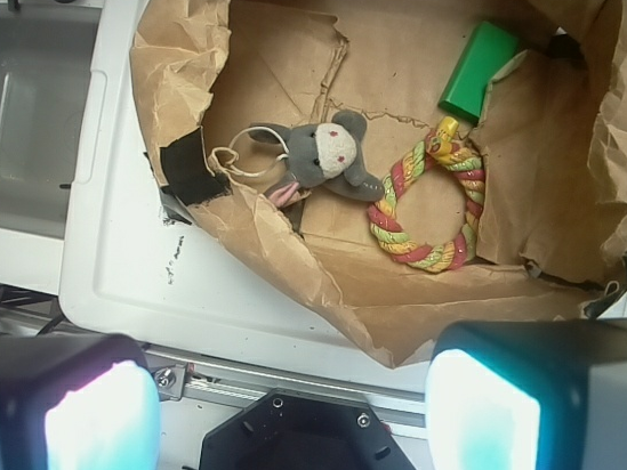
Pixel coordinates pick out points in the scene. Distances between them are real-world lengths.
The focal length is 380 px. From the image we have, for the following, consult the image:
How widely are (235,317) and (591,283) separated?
20.7cm

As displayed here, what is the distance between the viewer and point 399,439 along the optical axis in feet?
0.899

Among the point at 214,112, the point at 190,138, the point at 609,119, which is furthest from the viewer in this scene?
the point at 214,112

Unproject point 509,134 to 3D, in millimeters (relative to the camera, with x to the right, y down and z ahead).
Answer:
(136, -70, 265)

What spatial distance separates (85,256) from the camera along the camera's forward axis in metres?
0.258

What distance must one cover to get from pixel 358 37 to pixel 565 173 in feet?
0.542

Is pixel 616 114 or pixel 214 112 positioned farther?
pixel 214 112

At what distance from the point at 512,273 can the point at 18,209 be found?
0.383 metres

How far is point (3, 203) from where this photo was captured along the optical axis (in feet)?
0.969

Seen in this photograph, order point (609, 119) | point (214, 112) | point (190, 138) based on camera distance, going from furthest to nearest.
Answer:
point (214, 112) → point (609, 119) → point (190, 138)

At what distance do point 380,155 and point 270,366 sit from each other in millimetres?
170

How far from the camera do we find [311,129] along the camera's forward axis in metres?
0.224

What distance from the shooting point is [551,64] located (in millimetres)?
256

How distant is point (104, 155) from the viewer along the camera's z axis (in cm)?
25.4

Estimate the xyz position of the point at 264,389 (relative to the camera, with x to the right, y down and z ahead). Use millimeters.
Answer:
(-35, 111, 269)

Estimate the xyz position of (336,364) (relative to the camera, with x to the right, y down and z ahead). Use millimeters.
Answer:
(16, 92, 271)

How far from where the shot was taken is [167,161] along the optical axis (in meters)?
0.146

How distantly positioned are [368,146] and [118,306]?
0.213 m

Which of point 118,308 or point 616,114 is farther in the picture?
point 118,308

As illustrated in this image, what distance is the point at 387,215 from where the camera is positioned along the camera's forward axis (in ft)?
0.833

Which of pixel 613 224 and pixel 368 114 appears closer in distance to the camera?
pixel 613 224

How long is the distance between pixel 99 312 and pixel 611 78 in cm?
33.2

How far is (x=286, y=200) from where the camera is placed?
0.746 ft
